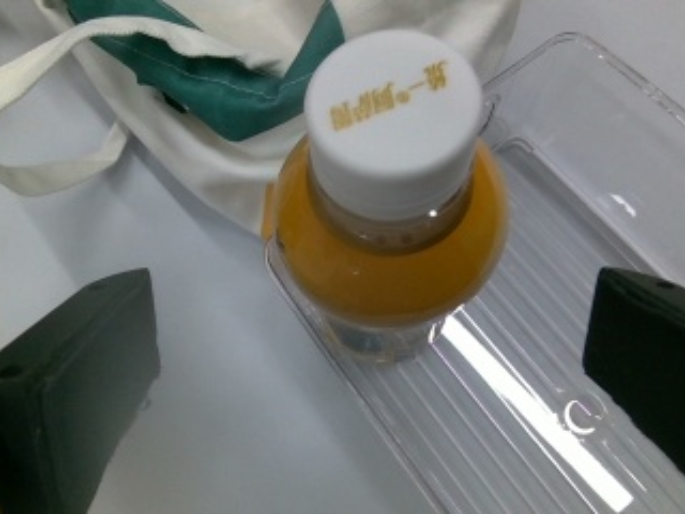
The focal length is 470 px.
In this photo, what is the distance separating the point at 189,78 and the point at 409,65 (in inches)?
5.24

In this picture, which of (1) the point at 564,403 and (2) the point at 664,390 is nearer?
(2) the point at 664,390

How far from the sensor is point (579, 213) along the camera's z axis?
24.3 centimetres

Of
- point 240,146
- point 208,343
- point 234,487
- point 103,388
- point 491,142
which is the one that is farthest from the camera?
point 491,142

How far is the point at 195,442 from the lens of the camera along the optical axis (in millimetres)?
223

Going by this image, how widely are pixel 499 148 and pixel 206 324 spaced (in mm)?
184

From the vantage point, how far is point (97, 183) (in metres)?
0.269

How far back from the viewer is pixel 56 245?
0.259 m

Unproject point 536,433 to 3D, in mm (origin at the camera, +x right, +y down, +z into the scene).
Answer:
(88, 81, 214)

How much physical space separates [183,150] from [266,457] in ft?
0.487

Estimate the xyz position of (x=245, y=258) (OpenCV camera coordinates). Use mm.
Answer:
(-53, 1, 249)

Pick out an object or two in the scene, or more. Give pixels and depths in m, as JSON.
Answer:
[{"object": "bottle", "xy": [384, 230], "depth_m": 0.091}]

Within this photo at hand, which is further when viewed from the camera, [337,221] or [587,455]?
[587,455]

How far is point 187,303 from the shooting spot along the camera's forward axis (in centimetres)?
24.4

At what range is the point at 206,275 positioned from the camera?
0.248 metres

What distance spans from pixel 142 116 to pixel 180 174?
41 mm

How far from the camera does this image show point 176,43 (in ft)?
0.578

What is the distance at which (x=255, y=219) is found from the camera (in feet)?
0.774
